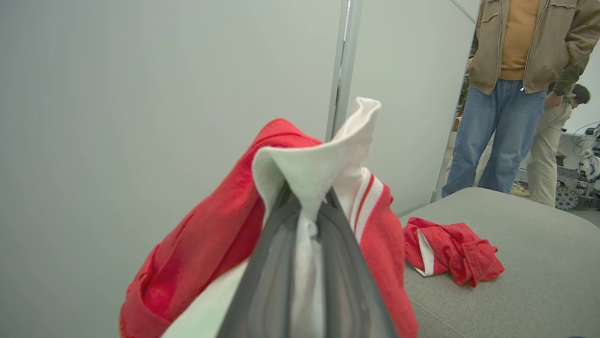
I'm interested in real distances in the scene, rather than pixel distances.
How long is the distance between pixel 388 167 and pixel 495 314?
28.08 inches

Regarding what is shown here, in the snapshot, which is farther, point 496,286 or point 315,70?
point 315,70

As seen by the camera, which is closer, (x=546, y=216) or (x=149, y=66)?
(x=149, y=66)

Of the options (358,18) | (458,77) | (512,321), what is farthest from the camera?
(458,77)

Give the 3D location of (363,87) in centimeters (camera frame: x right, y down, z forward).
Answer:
(22.5, -25.9, 80.0)

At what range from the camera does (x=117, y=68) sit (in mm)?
384

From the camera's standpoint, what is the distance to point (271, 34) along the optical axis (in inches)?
21.07

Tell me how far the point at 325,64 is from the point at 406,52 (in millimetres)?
437

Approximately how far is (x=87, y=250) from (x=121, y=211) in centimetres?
9.8

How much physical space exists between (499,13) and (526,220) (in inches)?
41.11

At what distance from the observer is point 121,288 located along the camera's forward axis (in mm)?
486

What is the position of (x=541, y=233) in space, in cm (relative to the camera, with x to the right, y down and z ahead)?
(71.9, 21.7, 64.0)

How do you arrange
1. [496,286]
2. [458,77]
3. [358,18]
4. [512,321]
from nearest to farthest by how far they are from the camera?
1. [512,321]
2. [496,286]
3. [358,18]
4. [458,77]

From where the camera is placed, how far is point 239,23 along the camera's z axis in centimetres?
48.5

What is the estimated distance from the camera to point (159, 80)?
428 mm

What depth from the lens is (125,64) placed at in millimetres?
389

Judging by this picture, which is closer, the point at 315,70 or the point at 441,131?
the point at 315,70

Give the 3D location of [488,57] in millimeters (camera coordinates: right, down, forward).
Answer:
(991, -541, 1156)

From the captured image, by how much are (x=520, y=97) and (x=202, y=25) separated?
1.488 metres

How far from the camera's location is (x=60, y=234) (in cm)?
39.7

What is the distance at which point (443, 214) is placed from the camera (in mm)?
733

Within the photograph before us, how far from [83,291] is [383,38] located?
106.9 cm

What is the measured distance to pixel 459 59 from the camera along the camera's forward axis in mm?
1196
